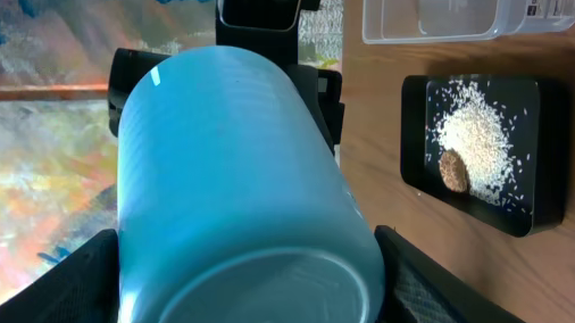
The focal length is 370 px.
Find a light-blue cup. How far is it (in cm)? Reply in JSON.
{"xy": [249, 249], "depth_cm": 7.1}
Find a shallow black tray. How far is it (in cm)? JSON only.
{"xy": [507, 215], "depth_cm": 46.6}
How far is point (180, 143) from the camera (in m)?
0.09
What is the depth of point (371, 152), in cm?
85.9
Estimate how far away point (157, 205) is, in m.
0.08
